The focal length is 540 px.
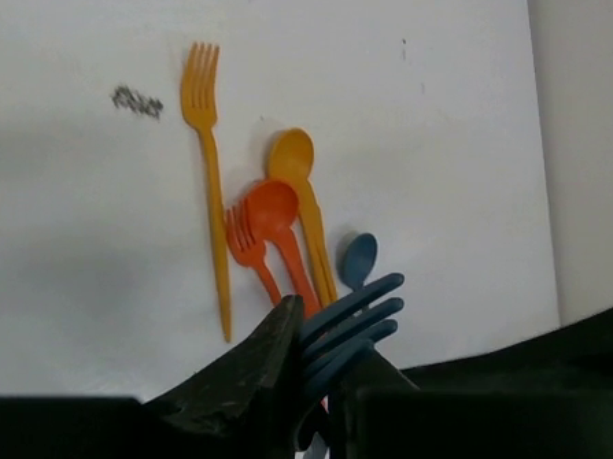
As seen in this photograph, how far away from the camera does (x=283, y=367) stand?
0.097 metres

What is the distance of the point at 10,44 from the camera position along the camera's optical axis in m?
0.256

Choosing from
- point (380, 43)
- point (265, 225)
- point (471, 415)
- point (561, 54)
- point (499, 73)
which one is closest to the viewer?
point (471, 415)

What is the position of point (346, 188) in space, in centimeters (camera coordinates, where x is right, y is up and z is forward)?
(3.1, 3.1, 41.7)

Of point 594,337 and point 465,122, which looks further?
point 465,122

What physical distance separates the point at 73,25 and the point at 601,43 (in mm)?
596

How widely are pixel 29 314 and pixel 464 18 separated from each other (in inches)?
19.10

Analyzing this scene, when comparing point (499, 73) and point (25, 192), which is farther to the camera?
point (499, 73)

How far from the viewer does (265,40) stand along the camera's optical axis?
14.31 inches

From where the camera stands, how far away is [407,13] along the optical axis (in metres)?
0.479

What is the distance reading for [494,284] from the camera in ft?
1.939

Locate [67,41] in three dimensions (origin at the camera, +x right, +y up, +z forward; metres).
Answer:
(-0.117, 0.092, 0.274)

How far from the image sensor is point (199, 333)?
1.057ft

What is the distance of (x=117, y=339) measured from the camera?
287 mm

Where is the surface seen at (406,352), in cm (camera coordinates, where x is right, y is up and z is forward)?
(8.9, -11.0, 47.0)

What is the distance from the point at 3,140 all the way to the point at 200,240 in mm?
114

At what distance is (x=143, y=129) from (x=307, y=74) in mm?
139

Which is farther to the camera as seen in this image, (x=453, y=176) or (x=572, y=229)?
(x=572, y=229)

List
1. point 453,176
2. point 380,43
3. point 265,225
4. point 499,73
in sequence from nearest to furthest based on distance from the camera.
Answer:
point 265,225
point 380,43
point 453,176
point 499,73

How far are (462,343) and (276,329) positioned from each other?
46.6 centimetres

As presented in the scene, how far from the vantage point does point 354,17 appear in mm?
427

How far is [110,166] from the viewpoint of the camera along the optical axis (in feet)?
0.942

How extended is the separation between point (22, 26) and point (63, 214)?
0.290 feet
